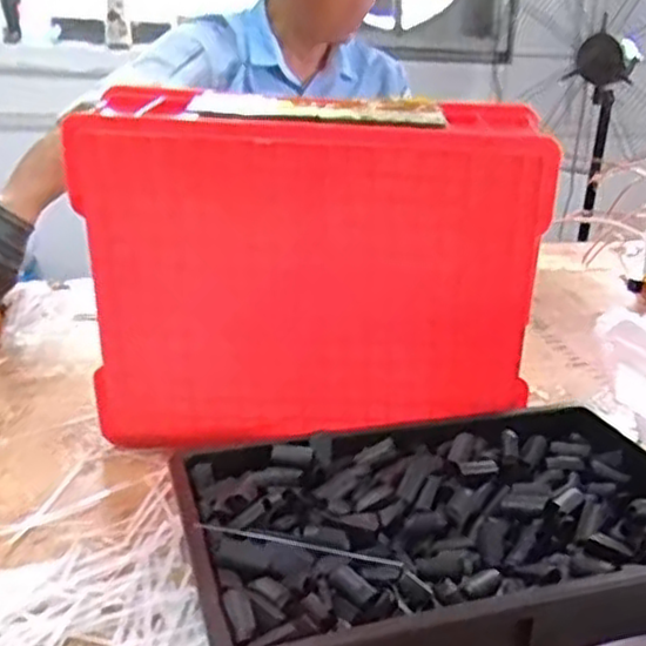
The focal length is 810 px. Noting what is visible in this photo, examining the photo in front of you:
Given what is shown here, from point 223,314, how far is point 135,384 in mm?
101

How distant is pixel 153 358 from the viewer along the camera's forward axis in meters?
0.73

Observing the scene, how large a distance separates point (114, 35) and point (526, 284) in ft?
7.64

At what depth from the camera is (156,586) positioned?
1.836 feet

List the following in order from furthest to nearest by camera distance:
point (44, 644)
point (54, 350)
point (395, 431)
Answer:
point (54, 350) → point (395, 431) → point (44, 644)

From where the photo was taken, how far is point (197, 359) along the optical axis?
0.73 metres

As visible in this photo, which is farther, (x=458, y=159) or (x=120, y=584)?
(x=458, y=159)

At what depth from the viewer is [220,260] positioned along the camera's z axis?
702 millimetres

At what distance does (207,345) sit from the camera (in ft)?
2.39

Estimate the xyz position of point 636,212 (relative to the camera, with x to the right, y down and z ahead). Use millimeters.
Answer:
(571, -203, 1465)

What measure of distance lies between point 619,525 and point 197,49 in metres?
0.98

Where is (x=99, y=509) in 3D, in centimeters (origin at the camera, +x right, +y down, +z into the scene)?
(-17.7, 14.8, 65.4)

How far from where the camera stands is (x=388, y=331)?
71.1 cm

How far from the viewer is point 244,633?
17.24 inches

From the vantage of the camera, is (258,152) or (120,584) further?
(258,152)

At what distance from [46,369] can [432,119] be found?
0.52 metres

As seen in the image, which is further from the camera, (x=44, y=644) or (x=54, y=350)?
(x=54, y=350)

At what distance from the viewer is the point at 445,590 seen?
0.49 meters

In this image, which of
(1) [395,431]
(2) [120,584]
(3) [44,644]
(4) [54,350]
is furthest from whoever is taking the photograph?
(4) [54,350]

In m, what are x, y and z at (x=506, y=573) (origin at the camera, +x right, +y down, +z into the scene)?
(0.124, 0.169, 0.528)

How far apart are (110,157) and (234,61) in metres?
0.69

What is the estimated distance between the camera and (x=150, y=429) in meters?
0.74

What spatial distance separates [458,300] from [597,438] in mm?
168
